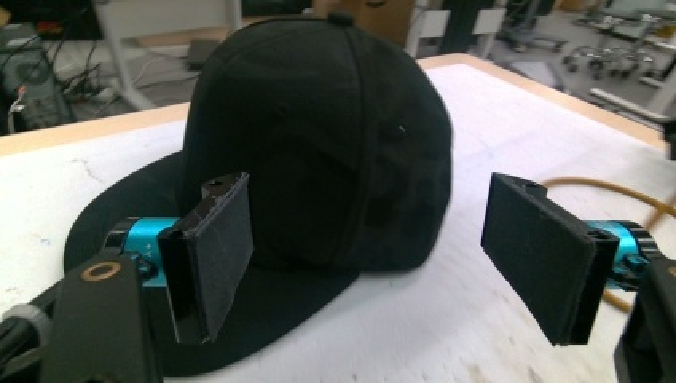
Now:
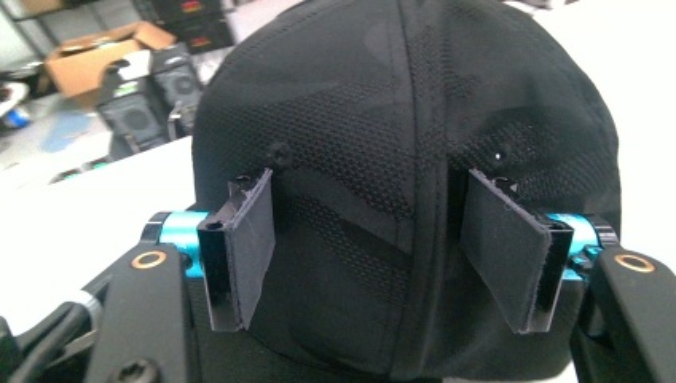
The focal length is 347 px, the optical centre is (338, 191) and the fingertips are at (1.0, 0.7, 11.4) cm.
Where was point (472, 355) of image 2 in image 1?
[379, 248]
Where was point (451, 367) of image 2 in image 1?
[368, 257]
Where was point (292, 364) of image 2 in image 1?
[259, 271]
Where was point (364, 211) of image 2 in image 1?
[331, 144]
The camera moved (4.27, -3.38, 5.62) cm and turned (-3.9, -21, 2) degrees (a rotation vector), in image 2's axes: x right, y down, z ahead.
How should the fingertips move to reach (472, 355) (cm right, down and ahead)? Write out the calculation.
In image 1: (379, 248)
Lens distortion: small
With the camera's turn undone = (379, 248) rotated by (3.9, 21, -2) degrees = (521, 225)
Shift in y = 225 − 355 = -130 px
Pixels from centre = 225 − 191 = 34 px
Depth = (focal length × move down − pixels from centre × move ahead) ÷ shift = (347 × (-3.38) − 34 × 5.62) ÷ (-130) = (-1172.86 − 191.08) ÷ (-130) = -1363.94 ÷ (-130) = 10.5 cm
Right of the camera = (x − centre x) × depth ÷ focal length = (472 − 338) × 10.5 ÷ 347 = 4.1 cm
Down from the camera = (y − centre y) × depth ÷ focal length = (355 − 191) × 10.5 ÷ 347 = 5.0 cm
Offset = (right, down, depth) − fingertips = (4.1, 5.0, 10.5) − (1.0, 0.7, 11.4) = (3.1, 4.3, -0.9) cm
Would closing now pinch that exact spot? no
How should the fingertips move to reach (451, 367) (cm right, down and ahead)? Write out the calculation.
In image 1: (368, 257)
Lens distortion: small
With the camera's turn undone = (368, 257) rotated by (3.9, 21, -2) degrees = (508, 235)
Shift in y = 235 − 367 = -132 px
Pixels from centre = 235 − 191 = 44 px
Depth = (focal length × move down − pixels from centre × move ahead) ÷ shift = (347 × (-3.38) − 44 × 5.62) ÷ (-132) = (-1172.86 − 247.28) ÷ (-132) = -1420.14 ÷ (-132) = 10.8 cm
Right of the camera = (x − centre x) × depth ÷ focal length = (451 − 338) × 10.8 ÷ 347 = 3.5 cm
Down from the camera = (y − centre y) × depth ÷ focal length = (367 − 191) × 10.8 ÷ 347 = 5.5 cm
Offset = (right, down, depth) − fingertips = (3.5, 5.5, 10.8) − (1.0, 0.7, 11.4) = (2.5, 4.8, -0.6) cm
Would closing now pinch that exact spot? no
